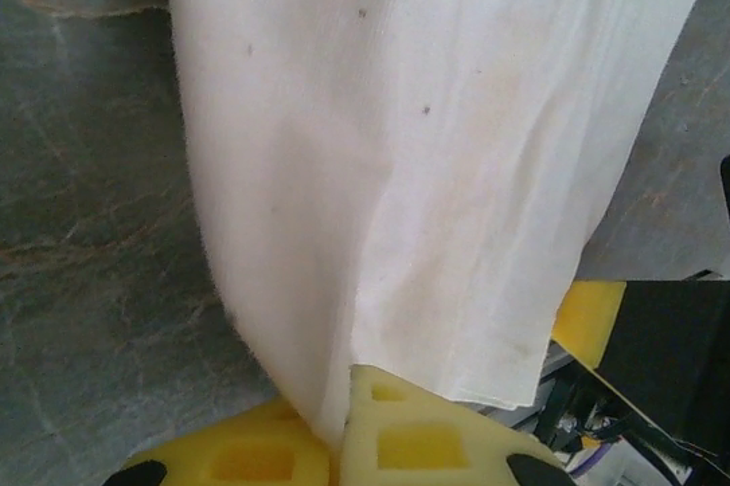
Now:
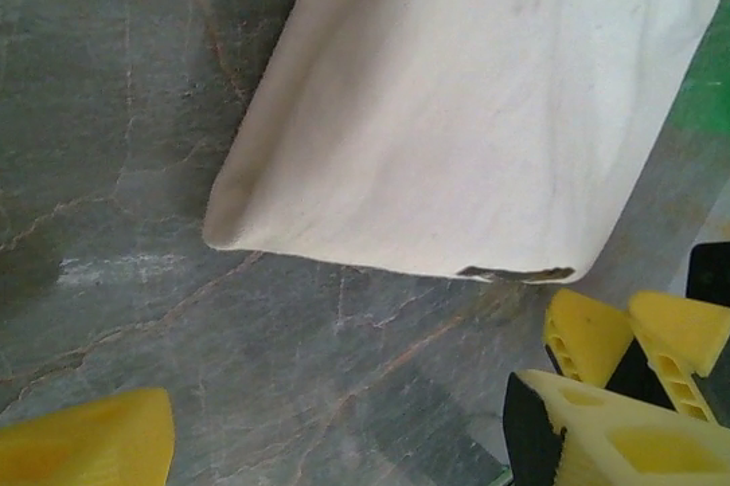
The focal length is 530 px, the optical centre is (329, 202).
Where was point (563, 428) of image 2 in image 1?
on the gripper
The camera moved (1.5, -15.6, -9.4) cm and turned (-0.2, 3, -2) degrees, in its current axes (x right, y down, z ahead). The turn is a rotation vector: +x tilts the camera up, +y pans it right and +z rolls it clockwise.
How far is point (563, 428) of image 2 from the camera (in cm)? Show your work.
Match in image 1: it moves with the camera, so can't triangulate
Depth ≈ 7.0 cm
